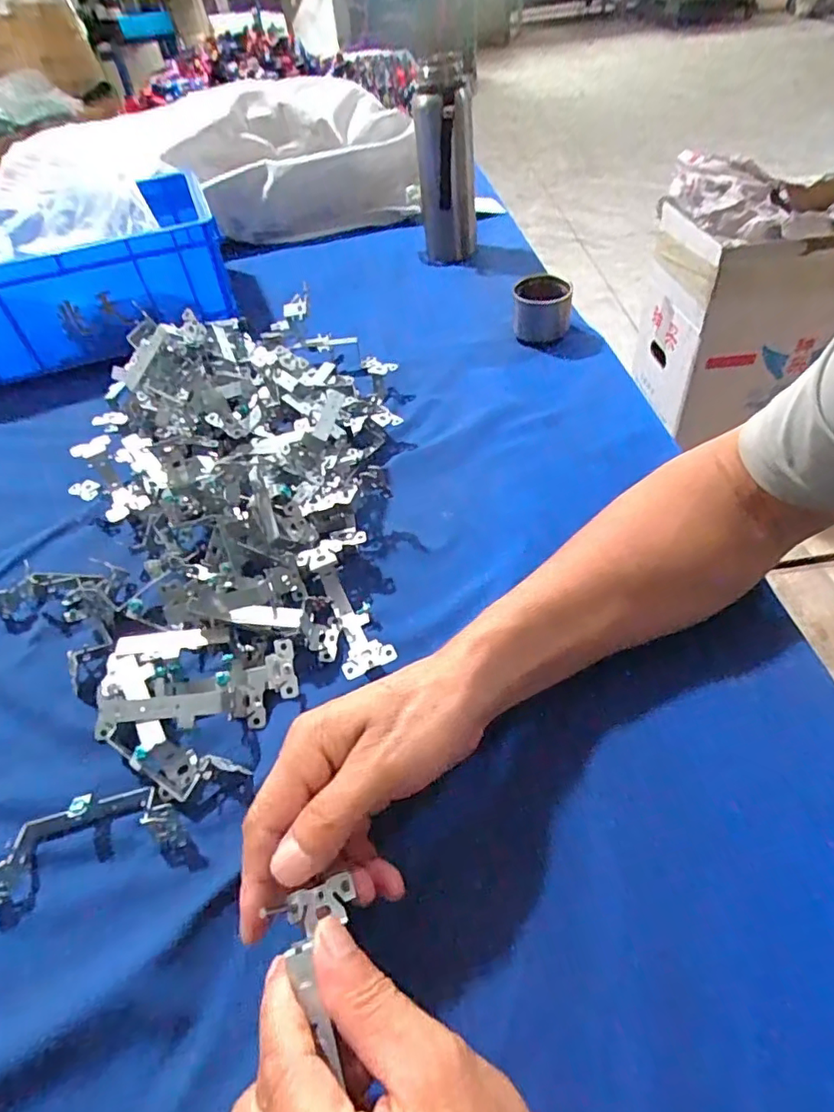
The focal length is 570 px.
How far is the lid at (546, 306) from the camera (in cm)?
63.6
